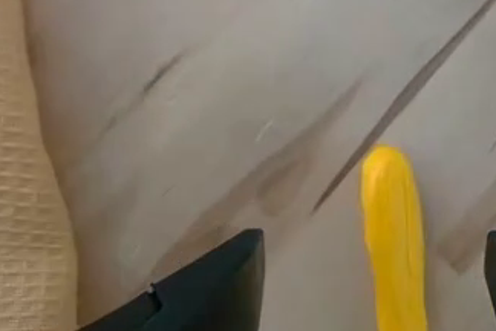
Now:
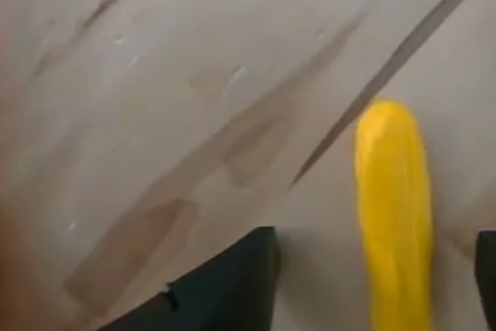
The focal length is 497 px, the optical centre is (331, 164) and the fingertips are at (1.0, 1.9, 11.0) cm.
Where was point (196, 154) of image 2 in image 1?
[234, 190]
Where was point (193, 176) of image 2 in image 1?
[232, 209]
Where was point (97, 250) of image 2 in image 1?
[155, 270]
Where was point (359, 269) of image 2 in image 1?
[367, 281]
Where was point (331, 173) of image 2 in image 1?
[343, 203]
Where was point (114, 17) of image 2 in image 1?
[167, 83]
